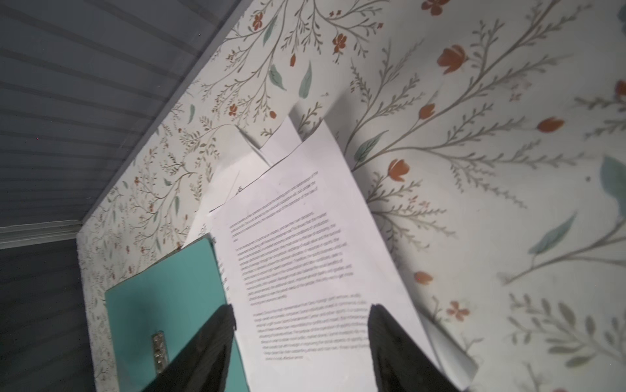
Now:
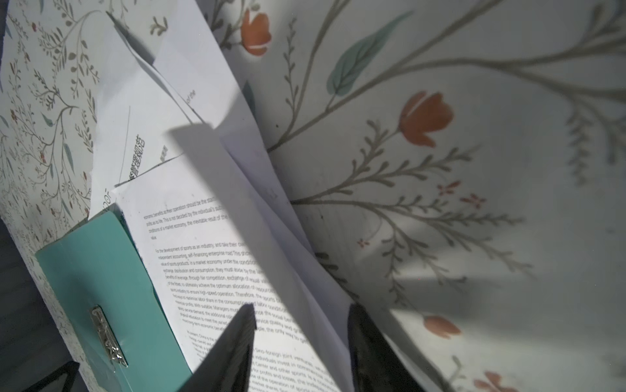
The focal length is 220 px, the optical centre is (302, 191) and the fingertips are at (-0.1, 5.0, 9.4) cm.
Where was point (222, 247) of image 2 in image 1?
[285, 228]
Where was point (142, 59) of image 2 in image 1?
[254, 146]
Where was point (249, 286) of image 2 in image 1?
[303, 251]
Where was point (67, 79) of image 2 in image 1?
[194, 157]
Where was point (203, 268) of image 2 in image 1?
[271, 250]
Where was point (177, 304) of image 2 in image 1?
[248, 290]
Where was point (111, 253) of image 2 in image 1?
[192, 273]
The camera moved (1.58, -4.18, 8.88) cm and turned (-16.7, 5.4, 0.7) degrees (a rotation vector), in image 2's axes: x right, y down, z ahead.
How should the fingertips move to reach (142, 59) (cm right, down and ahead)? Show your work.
Same point in image 1: (254, 146)
Lens distortion: small
Without the rotation = (254, 146) rotated by (16.7, -5.4, -0.7) degrees = (224, 71)
Parallax in x = 224 - 142 = 82 px
Pixels from centre = 224 - 302 = -78 px
Depth = (focal length * move right - pixels from centre * move ahead) / parallax = (220 * 1.58 - (-78) * 8.88) / 82 = (347.6 - (-692.64)) / 82 = 1040.24 / 82 = 12.7 cm
Right of the camera: about -9.2 cm
Down from the camera: about -7.1 cm
From the fingertips = (right, down, depth) - fingertips = (-9.2, -7.1, 12.7) - (-0.1, 5.0, 9.4) = (-9.1, -12.1, 3.3) cm
Is that point where the fingertips would close? no
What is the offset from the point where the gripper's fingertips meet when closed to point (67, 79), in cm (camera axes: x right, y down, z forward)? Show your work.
Same point in image 1: (194, 157)
Lens distortion: small
Without the rotation = (194, 157) rotated by (16.7, -5.4, -0.7) degrees = (154, 84)
Parallax in x = 154 - 67 = 87 px
Pixels from centre = 154 - 302 = -148 px
Depth = (focal length * move right - pixels from centre * move ahead) / parallax = (220 * 1.58 - (-148) * 8.88) / 87 = (347.6 - (-1314.24)) / 87 = 1661.84 / 87 = 19.1 cm
Right of the camera: about -20.4 cm
Down from the camera: about -9.1 cm
From the fingertips = (right, down, depth) - fingertips = (-20.4, -9.1, 19.1) - (-0.1, 5.0, 9.4) = (-20.3, -14.1, 9.7) cm
Is that point where the fingertips would close? no
